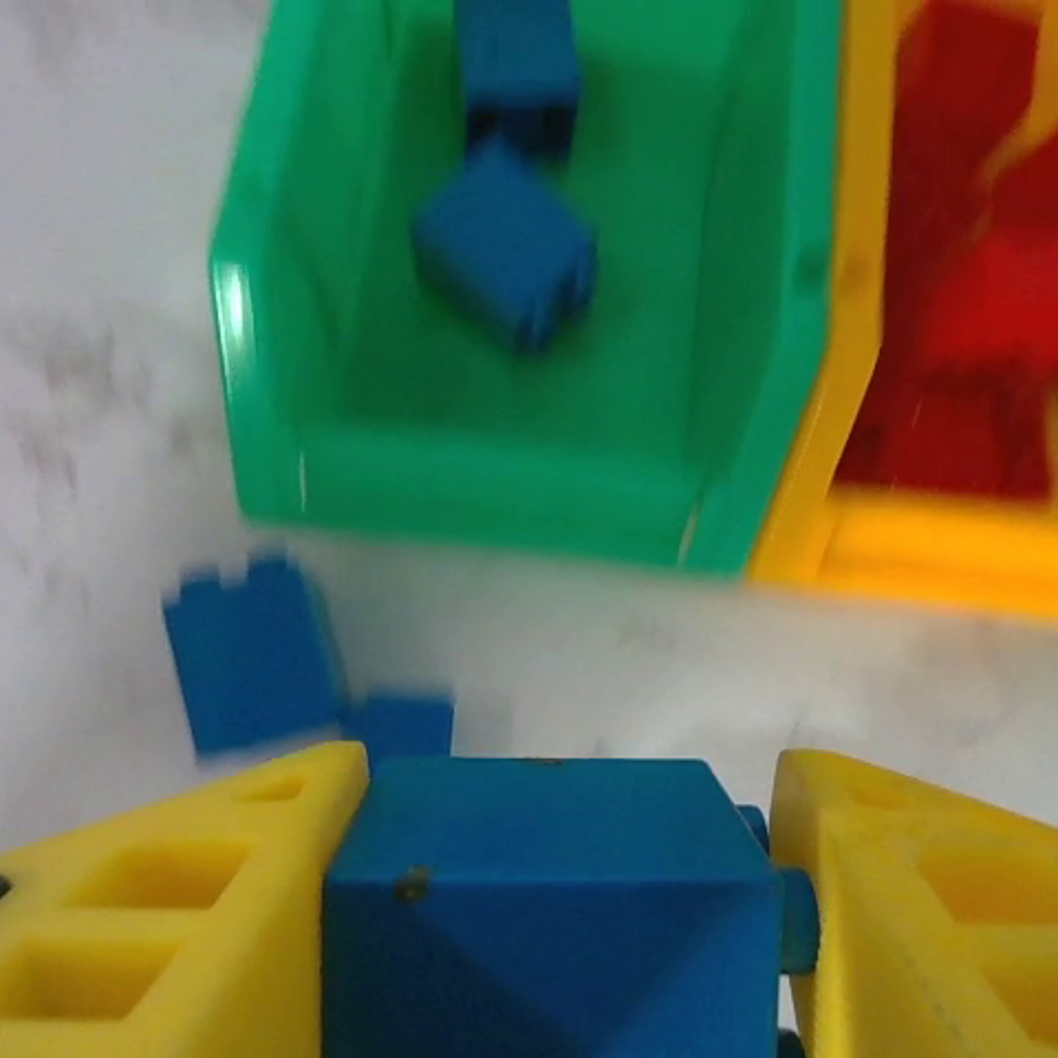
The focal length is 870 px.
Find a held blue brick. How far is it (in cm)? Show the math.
Location: (549, 915)
Endpoints: (325, 908), (779, 908)
Apparent size = 779 - 325 = 454 px
Real size ~ 3.8 cm
Distance = focal length * real size / apparent size = 870 * 3.8 / 454 = 7.3 cm
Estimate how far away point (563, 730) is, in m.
0.228
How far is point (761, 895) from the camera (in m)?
0.073
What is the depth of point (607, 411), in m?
0.244
